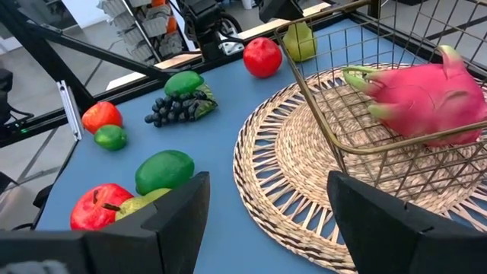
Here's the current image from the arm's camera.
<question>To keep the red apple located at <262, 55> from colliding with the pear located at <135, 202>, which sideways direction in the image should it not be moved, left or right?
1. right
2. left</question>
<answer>2</answer>
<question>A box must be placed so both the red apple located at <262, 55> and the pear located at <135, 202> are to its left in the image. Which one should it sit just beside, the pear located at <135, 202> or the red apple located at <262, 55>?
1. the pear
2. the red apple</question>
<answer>2</answer>
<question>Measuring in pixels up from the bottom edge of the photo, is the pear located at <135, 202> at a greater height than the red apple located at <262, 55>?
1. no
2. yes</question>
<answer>1</answer>
